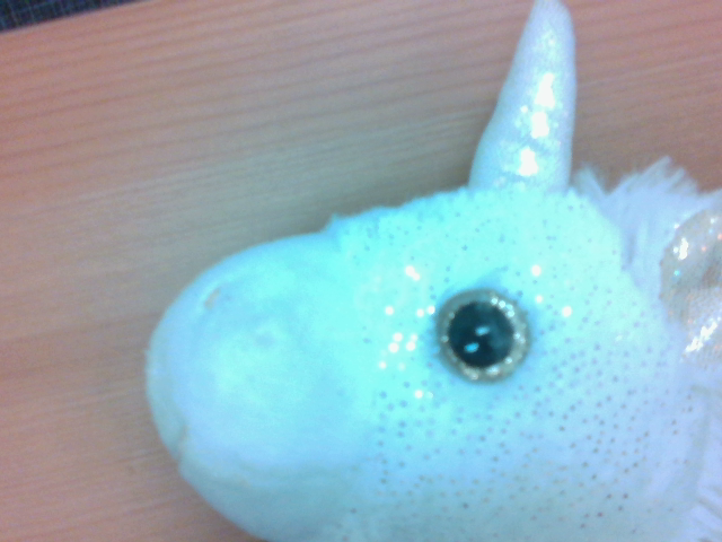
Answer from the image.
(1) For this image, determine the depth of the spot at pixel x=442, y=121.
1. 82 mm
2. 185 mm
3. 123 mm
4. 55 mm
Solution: 3
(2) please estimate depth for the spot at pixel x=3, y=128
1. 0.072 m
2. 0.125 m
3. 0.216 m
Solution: 2
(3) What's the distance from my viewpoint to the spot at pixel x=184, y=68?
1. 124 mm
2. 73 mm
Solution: 1
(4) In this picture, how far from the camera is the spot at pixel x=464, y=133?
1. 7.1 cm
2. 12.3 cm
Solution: 2
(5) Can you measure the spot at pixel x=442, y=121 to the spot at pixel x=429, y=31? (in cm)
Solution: 1.6 cm
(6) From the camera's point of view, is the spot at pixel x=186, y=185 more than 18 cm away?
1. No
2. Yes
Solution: 1
